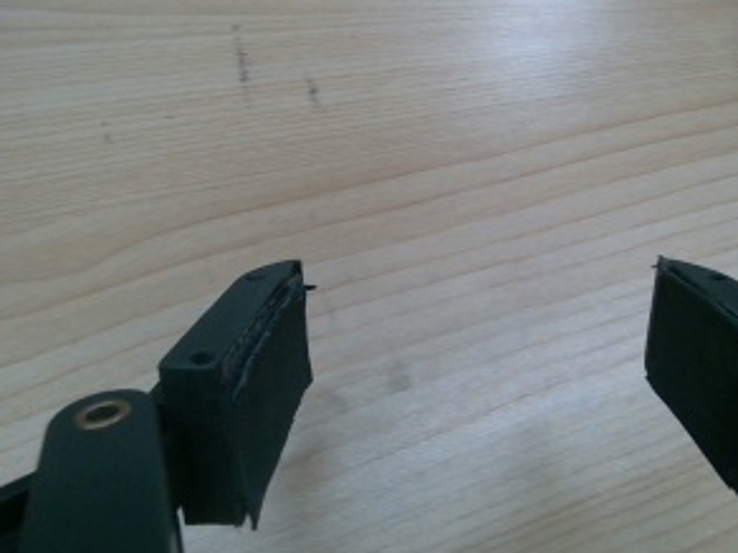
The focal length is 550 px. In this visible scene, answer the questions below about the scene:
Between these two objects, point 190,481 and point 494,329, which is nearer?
point 190,481

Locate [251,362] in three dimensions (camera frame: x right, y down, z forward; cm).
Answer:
(-1.5, 1.1, 7.4)

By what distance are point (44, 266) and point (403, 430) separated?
0.10m

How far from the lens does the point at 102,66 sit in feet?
0.61

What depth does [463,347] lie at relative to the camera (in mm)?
140

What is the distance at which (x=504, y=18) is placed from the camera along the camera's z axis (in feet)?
0.67

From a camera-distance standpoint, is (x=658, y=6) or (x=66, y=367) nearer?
(x=66, y=367)

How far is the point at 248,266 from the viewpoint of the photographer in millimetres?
151

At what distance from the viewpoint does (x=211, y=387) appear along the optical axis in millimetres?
68

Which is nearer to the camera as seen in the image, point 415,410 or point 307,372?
point 307,372

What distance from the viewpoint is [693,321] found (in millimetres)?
81

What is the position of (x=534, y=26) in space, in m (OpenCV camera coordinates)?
(0.063, -0.096, 0.202)

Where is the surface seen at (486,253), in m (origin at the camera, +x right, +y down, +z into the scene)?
(0.034, -0.006, 0.154)

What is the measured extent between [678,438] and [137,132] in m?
0.17

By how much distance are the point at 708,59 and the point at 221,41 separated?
18.2cm

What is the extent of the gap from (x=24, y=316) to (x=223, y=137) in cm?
7.2

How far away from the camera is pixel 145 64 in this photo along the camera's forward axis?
186 millimetres

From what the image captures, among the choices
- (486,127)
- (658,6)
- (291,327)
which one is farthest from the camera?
(658,6)

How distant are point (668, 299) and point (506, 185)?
0.278ft

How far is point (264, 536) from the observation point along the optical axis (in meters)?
0.12

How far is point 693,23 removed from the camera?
20.7 centimetres

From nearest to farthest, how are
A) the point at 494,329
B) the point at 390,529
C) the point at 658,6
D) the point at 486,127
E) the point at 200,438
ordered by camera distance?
the point at 200,438
the point at 390,529
the point at 494,329
the point at 486,127
the point at 658,6

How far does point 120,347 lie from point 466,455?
0.287 ft
